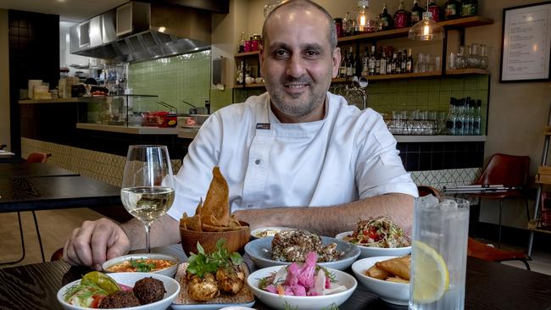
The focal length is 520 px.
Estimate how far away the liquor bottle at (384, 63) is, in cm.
587.1
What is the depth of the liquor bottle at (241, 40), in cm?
803.1
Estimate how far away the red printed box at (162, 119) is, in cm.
558.6
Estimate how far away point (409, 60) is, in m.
5.645
